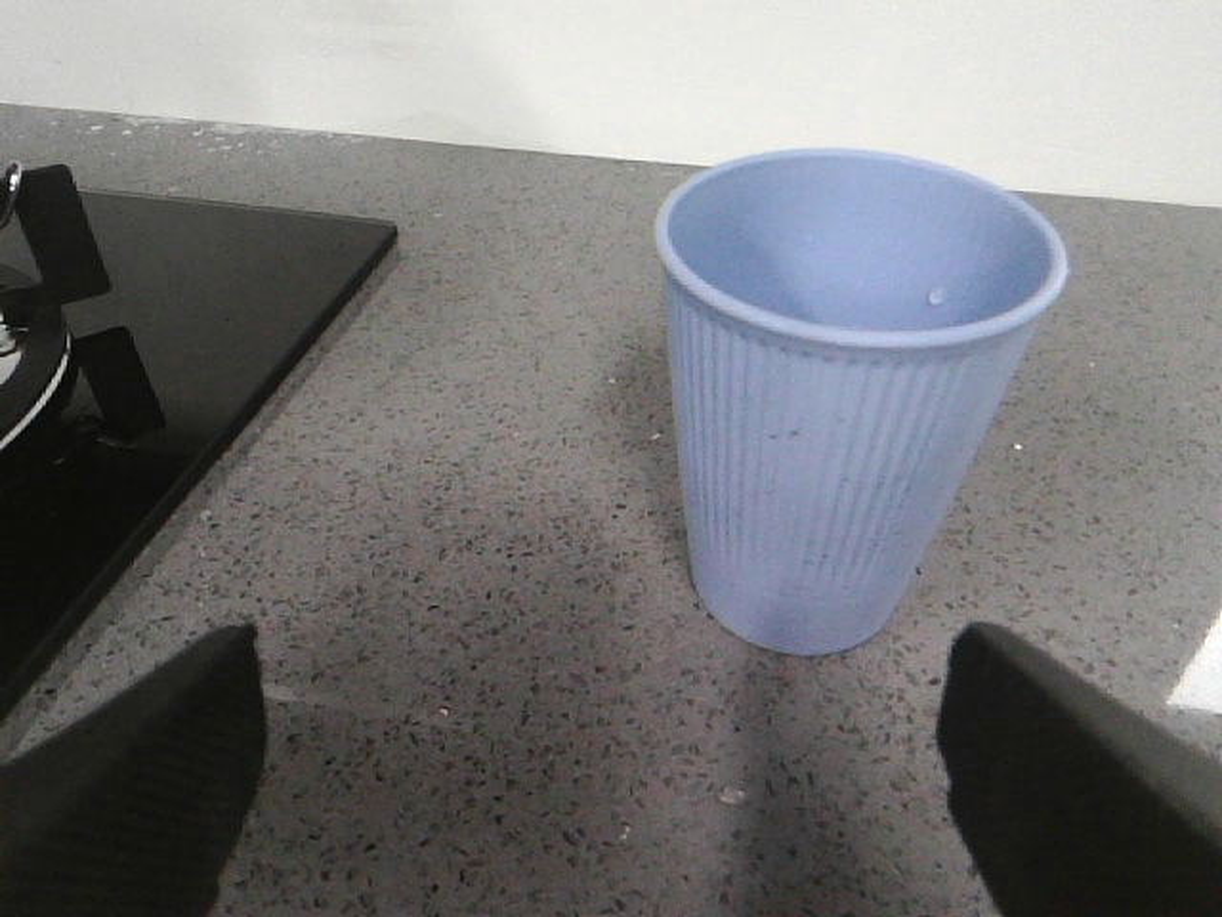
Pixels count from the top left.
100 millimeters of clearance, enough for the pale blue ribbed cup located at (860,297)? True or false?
true
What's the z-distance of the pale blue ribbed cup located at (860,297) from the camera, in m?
0.235 meters
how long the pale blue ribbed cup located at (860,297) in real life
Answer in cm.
11.4 centimeters
